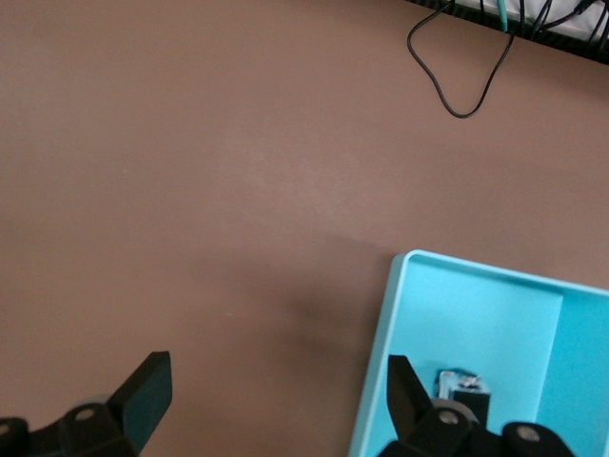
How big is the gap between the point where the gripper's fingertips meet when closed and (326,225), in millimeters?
325

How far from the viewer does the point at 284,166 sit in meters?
0.482

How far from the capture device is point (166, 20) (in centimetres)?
49.0

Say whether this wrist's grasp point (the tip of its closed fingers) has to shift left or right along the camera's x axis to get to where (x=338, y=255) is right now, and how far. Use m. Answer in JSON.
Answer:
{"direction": "right", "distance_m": 0.051}

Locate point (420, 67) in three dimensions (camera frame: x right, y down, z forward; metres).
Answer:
(0.147, -0.212, 0.477)

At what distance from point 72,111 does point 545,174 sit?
2.070 ft

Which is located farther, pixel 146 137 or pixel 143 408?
pixel 146 137

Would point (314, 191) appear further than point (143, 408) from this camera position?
Yes

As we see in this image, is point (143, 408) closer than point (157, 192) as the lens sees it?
Yes

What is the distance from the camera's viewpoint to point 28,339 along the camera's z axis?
0.494m

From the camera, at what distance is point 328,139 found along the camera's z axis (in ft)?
1.576

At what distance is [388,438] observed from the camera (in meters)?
0.473

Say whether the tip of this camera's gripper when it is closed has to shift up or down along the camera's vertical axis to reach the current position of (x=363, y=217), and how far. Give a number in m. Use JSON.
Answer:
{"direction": "up", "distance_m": 0.076}

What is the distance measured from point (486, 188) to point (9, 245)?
0.640m

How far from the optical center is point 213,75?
48.7 cm

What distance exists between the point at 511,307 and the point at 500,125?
0.234 m

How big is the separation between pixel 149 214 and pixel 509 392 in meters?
0.522

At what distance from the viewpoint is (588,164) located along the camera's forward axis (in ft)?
1.535

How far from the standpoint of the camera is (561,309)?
0.463 meters

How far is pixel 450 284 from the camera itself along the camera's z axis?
0.470 meters

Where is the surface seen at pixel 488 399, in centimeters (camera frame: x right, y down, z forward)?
(20.8, 19.4, 41.8)

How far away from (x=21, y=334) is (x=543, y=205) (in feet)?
2.340

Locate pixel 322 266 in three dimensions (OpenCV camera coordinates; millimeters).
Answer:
(20, 47, 479)

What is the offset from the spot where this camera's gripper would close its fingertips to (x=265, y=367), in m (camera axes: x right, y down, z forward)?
(-0.044, 0.120, 0.317)

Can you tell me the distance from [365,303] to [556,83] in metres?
0.375
